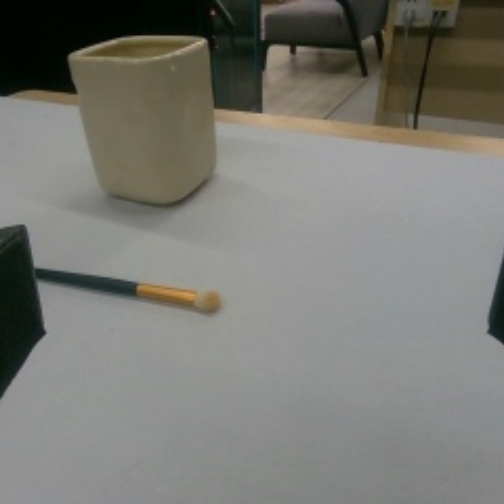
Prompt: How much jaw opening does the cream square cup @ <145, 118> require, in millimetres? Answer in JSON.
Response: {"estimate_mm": 97}

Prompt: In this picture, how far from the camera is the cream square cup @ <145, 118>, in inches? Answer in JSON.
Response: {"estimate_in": 12}

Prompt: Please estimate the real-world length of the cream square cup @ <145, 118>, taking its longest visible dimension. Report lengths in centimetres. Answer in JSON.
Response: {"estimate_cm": 14}

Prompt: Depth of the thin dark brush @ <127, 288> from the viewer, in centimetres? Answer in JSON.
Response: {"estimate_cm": 27}

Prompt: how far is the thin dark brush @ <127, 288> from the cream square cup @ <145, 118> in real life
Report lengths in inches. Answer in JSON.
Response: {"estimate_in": 5}

